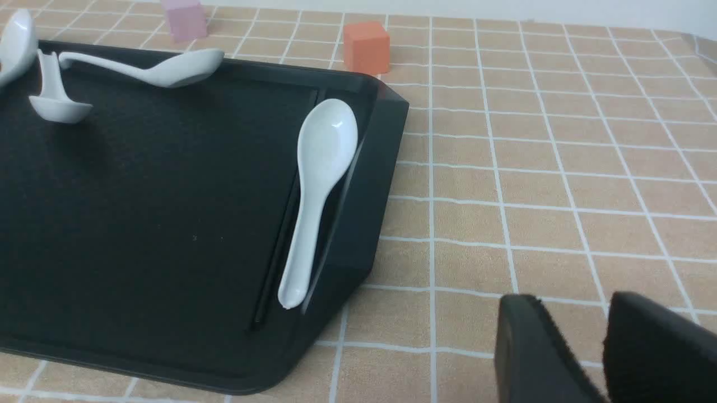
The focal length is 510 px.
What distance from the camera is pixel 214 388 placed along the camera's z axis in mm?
228

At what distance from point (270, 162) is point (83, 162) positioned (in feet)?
0.418

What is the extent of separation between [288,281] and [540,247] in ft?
0.494

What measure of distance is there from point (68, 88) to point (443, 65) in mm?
320

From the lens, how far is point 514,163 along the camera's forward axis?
1.182 ft

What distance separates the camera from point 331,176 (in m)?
0.318

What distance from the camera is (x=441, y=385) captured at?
237mm

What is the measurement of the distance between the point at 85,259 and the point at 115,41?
0.953ft

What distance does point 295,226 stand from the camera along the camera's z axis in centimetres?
30.6

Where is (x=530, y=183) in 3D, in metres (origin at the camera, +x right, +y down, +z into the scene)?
(0.116, -0.015, 0.344)

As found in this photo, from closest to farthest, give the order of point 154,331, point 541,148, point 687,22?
point 154,331 < point 541,148 < point 687,22

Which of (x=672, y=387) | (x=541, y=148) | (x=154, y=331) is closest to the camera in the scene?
(x=672, y=387)

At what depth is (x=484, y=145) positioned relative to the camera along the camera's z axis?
0.376m

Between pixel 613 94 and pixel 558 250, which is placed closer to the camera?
pixel 558 250

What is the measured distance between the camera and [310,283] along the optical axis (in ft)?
0.852

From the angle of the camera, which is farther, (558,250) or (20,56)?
(20,56)

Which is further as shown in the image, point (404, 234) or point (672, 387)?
point (404, 234)

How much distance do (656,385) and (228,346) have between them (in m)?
0.197

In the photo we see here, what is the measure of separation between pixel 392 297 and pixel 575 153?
7.44 inches

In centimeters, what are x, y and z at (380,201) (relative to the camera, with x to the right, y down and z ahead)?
(1.2, -0.3, 28.9)

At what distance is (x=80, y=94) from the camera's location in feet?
1.349

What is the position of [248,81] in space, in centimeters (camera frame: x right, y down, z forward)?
(-9.4, -10.5, 43.1)

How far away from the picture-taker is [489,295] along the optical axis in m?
0.275
